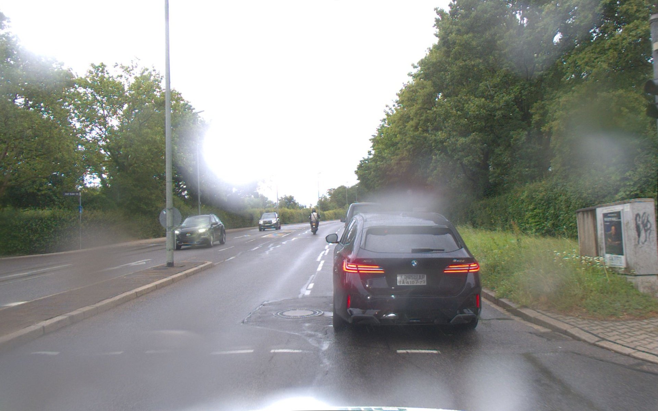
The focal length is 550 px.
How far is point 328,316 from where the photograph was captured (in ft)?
19.8

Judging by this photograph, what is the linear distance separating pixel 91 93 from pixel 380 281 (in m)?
40.5

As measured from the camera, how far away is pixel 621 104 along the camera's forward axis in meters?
17.6

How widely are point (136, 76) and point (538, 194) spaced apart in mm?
34275

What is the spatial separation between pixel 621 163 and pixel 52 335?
1460 centimetres

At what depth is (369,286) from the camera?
20.0ft

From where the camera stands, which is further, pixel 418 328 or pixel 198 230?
pixel 198 230

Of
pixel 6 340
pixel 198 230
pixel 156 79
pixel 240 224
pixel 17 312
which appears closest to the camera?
pixel 6 340

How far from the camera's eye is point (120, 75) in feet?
148

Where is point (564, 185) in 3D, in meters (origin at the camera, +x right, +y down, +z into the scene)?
(8.51, -0.61, 20.43)

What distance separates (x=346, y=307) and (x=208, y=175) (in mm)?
49140

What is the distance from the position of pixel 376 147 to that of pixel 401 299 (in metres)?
50.6

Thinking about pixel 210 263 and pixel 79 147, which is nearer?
pixel 210 263

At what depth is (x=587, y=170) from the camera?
19009mm

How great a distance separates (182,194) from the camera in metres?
55.4

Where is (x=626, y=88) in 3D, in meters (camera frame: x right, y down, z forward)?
(10.15, -3.77, 19.21)

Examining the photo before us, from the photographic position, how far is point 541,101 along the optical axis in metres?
26.4

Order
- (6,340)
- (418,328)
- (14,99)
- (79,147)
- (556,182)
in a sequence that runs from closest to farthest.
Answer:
(418,328) < (6,340) < (556,182) < (14,99) < (79,147)

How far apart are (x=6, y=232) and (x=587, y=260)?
32.6m

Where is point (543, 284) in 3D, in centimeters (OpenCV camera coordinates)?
(320, 120, 848)

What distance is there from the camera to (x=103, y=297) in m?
9.59

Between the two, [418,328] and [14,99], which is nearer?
[418,328]

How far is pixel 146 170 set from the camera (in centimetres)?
4438
